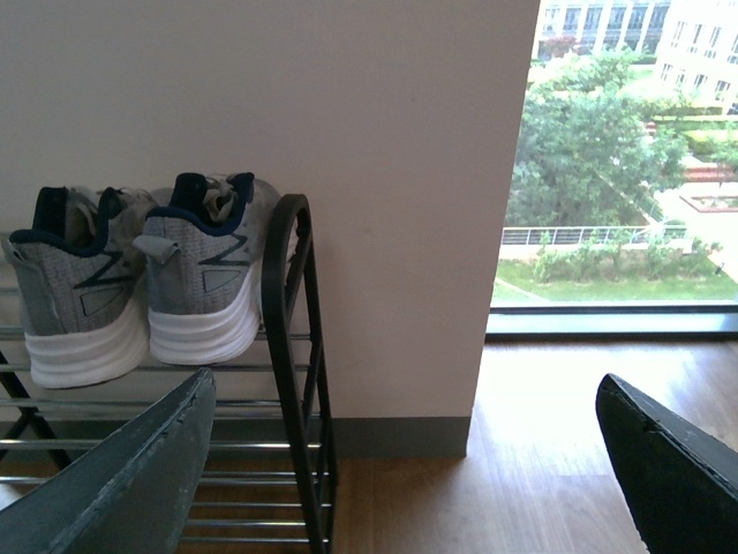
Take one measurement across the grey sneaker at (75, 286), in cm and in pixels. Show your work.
Real span ≈ 15.1 cm
Endpoints: (70, 386), (80, 189)
Span in pixels = √((80 − 70)² + (386 − 189)²) = 197 px
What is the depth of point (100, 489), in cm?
6.4
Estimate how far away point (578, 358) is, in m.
1.062
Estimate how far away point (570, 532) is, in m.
0.732
